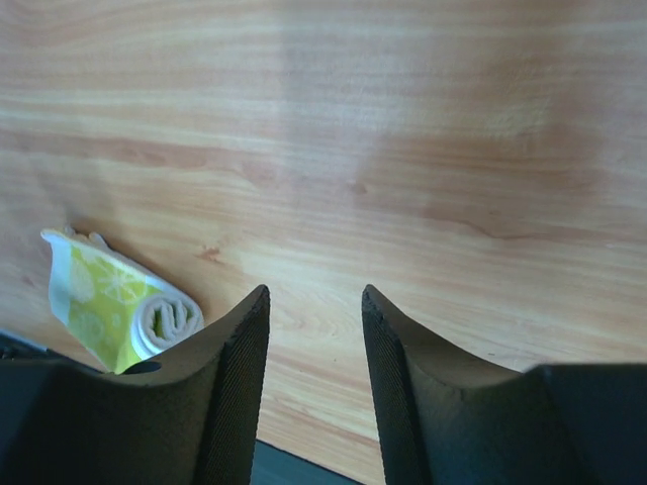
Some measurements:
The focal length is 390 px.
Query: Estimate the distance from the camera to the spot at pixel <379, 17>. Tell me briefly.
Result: 13 centimetres, roughly.
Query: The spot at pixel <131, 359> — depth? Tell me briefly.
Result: Its depth is about 29 centimetres.
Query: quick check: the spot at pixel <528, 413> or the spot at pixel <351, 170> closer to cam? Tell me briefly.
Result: The spot at pixel <528, 413> is closer to the camera.
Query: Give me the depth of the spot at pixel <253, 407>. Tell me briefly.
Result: Approximately 11 centimetres.
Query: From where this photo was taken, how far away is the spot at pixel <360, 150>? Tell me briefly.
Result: Maybe 16 centimetres.
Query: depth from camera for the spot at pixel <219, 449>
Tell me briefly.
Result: The spot at pixel <219, 449> sits about 7 centimetres away.
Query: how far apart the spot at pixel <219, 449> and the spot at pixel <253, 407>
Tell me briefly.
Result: Straight line: 4 centimetres.
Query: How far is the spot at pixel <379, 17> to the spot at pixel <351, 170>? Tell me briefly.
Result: Approximately 6 centimetres.
